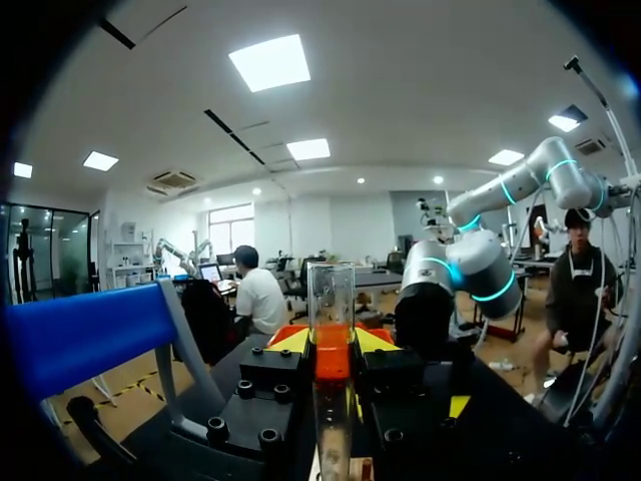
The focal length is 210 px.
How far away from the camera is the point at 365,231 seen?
5113mm

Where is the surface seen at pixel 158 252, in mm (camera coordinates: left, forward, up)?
(2136, 2004, -13)

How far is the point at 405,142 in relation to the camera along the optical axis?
2.869 meters

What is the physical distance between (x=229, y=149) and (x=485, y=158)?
4.474 m

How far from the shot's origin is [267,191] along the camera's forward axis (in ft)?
15.023

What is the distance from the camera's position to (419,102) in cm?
183.9

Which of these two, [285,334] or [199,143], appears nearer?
[285,334]

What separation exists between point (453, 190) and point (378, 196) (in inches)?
88.21

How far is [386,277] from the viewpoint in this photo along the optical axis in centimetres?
210.1

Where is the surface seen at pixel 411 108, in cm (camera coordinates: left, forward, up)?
(-94.8, 197.9, 168.4)

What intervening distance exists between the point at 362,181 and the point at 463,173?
2.296 m

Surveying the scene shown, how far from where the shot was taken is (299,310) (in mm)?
3585

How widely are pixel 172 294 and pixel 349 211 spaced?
16.662 feet

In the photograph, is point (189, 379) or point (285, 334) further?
point (189, 379)

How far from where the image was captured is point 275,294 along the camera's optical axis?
1.742m

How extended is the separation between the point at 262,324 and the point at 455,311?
2.096 m

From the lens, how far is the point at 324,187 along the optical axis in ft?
15.628

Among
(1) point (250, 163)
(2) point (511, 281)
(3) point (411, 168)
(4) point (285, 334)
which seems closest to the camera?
(2) point (511, 281)

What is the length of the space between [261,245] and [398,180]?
361.4 centimetres

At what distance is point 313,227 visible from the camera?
5152mm

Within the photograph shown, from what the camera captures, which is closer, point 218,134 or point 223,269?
point 218,134

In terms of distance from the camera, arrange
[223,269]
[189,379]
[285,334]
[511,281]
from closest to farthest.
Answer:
[511,281]
[285,334]
[189,379]
[223,269]

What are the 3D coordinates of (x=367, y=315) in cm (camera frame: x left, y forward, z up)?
(-40.7, 230.5, -72.4)
